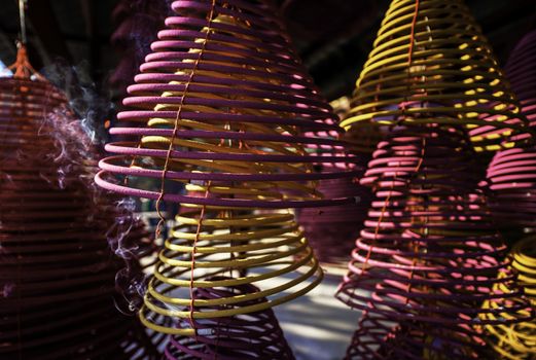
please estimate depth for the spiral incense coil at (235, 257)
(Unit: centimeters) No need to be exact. 102 centimeters
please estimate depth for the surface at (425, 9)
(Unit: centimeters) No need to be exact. 107 centimeters
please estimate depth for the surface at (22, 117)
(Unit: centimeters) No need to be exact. 110 centimeters
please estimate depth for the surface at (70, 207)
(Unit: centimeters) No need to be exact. 108 centimeters
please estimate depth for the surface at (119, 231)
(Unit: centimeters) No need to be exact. 114 centimeters
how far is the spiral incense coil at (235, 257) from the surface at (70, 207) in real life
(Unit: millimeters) 335 millimeters
